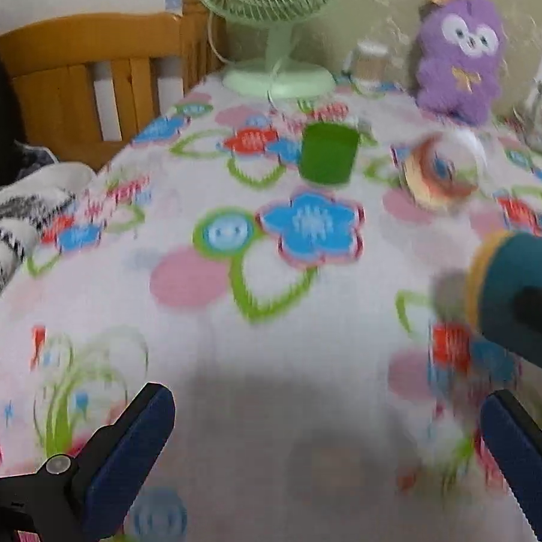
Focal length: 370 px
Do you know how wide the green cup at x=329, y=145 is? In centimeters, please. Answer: It's about 4.6 cm across.
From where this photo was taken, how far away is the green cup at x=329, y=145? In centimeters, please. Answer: 29.2 cm, roughly.
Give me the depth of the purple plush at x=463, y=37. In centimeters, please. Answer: Approximately 43.5 cm.
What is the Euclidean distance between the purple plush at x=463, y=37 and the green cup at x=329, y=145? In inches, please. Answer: ~13.9 in
